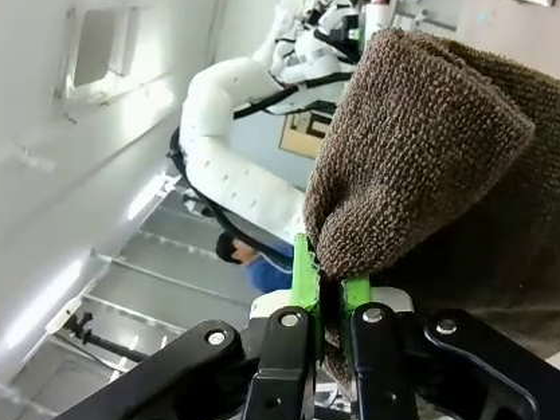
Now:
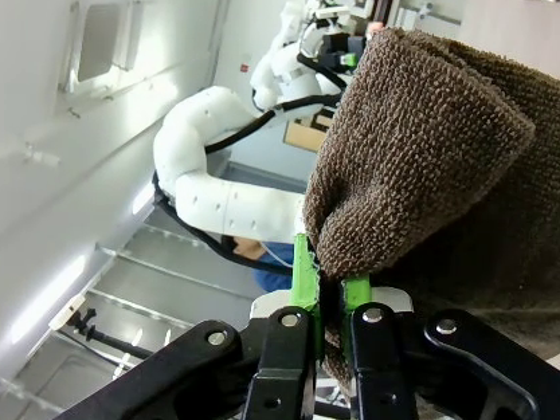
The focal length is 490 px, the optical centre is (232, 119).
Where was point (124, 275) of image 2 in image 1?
[119, 281]
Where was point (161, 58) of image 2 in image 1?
[158, 64]
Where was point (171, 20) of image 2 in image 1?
[167, 26]
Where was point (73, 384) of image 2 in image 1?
[69, 389]
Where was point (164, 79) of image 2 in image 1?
[160, 85]
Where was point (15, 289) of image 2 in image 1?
[11, 294]
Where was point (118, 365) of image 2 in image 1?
[114, 370]
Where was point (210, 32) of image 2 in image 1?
[205, 39]
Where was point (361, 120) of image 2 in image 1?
moved
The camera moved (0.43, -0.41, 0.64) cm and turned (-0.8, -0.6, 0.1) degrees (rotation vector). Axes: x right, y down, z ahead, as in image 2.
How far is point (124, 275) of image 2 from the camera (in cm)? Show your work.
Match in image 1: (119, 281)
Lens distortion: too large to triangulate
Depth ≈ 394.9 cm
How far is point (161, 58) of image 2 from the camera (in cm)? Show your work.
Match in image 1: (158, 64)
Lens distortion: small
Corrected for the turn = (158, 64) rotated by (0.8, 0.6, -0.1) degrees = (163, 57)
Disparity in x = 163 - 161 = 2 px, too small to triangulate
Depth ≈ 442.7 cm
